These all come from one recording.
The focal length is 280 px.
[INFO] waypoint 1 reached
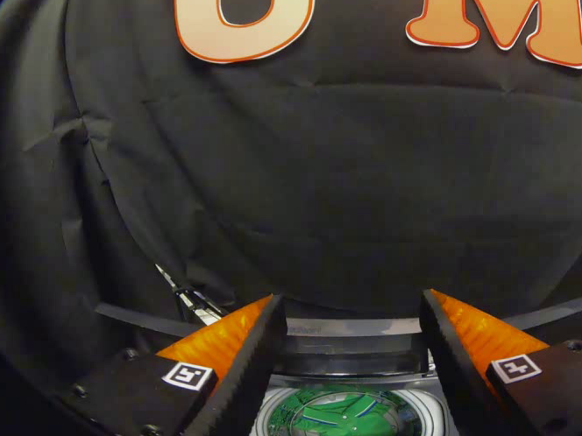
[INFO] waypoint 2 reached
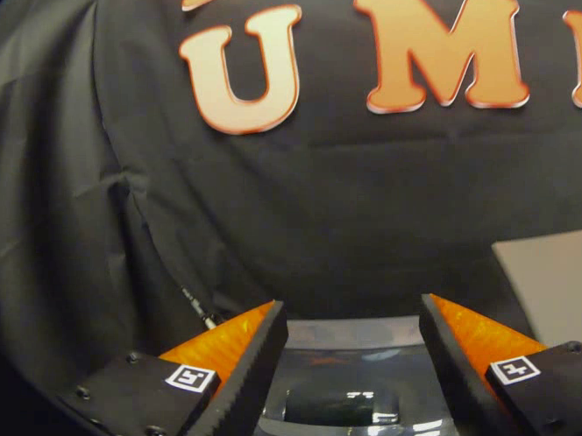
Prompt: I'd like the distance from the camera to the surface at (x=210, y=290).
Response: 920 millimetres

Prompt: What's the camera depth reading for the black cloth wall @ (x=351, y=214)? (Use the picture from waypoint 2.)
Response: 659 millimetres

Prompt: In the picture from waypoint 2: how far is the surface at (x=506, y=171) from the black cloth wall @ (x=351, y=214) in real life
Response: 386 millimetres

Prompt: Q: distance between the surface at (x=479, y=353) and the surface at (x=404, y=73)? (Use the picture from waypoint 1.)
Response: 454 millimetres

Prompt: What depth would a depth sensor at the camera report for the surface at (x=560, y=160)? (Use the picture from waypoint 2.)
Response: 419 millimetres

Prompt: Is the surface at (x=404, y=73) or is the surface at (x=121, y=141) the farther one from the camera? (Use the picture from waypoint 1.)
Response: the surface at (x=121, y=141)

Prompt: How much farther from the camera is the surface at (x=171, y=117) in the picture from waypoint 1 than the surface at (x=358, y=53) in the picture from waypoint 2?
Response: 122 millimetres

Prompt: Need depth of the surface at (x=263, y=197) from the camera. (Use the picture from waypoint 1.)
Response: 642 millimetres

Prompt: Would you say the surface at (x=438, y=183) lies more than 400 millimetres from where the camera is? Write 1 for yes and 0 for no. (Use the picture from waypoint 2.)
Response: 1

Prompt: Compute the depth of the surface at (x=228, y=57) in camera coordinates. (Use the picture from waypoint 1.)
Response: 424 millimetres

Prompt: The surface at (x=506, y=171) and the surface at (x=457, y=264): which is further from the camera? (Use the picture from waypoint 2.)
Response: the surface at (x=457, y=264)

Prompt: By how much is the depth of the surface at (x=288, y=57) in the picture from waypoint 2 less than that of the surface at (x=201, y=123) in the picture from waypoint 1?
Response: 74 millimetres

